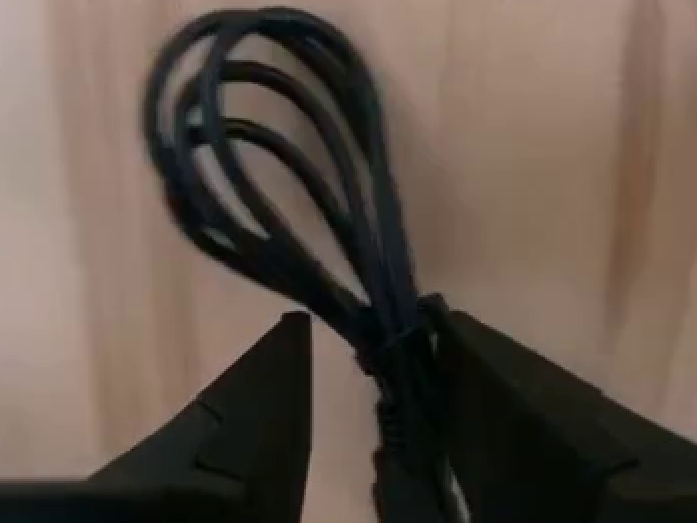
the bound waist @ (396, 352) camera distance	10.9 centimeters
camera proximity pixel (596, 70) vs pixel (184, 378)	pixel (596, 70)
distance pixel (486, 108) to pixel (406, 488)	6.9 centimeters
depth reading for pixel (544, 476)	7.1 centimeters
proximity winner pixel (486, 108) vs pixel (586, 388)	pixel (586, 388)
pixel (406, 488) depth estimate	12.1 centimeters
